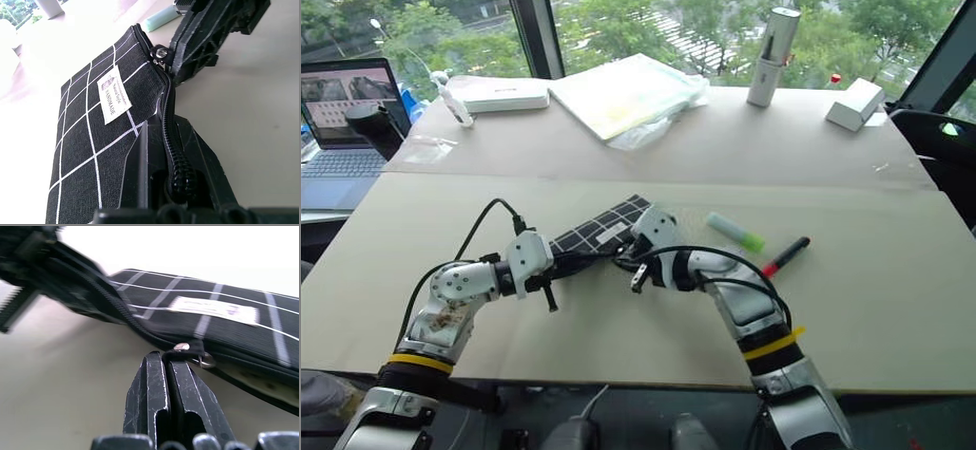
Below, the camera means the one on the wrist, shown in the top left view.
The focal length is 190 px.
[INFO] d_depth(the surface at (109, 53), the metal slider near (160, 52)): 7.3 cm
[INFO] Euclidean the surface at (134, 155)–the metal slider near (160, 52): 7.9 cm
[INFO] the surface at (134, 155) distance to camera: 6.7 cm
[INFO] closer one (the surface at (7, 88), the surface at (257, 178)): the surface at (257, 178)
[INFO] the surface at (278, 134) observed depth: 11.5 cm
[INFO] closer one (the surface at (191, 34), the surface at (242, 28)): the surface at (191, 34)
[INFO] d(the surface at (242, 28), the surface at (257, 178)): 9.9 cm
